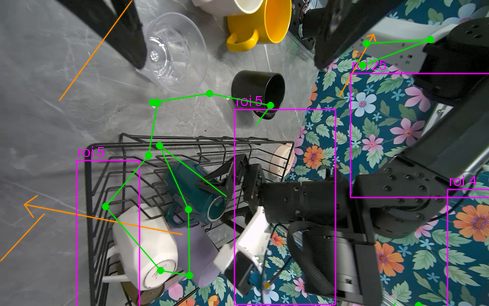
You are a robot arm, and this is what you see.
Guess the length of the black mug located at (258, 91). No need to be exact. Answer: ~125 millimeters
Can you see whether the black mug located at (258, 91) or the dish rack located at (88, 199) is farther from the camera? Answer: the black mug
